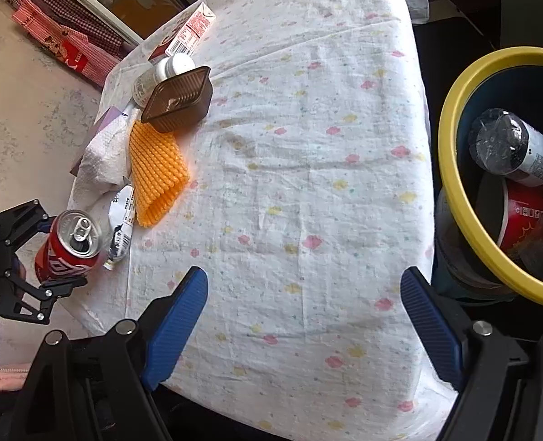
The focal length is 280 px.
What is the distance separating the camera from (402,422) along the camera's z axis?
10.8 cm

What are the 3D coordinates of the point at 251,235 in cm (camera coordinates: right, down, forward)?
(-1.3, 1.0, 18.7)

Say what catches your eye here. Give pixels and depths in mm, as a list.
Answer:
- silver wrapper (120, 218): 244 mm
- flowered tablecloth (306, 127): 186 mm
- plastic bottle (514, 151): 165 mm
- red cup (523, 218): 208 mm
- yellow-rimmed dark bin (450, 154): 166 mm

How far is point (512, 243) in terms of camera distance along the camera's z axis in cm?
21.5

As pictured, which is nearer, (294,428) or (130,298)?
(294,428)

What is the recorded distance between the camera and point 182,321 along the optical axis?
94 millimetres

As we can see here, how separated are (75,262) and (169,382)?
138 mm

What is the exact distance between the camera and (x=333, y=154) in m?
0.17

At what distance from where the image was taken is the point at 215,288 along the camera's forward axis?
0.630 ft

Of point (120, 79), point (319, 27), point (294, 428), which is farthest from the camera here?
point (120, 79)

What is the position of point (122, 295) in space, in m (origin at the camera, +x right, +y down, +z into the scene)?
(-0.158, 0.081, 0.258)

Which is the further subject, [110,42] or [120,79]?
[110,42]

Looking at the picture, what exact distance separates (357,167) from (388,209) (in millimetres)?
33

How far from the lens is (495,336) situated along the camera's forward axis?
5.8cm

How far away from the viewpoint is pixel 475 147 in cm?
20.0

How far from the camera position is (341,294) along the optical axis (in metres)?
0.14

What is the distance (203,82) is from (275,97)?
7.7 cm

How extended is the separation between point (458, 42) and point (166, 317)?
50.20 inches
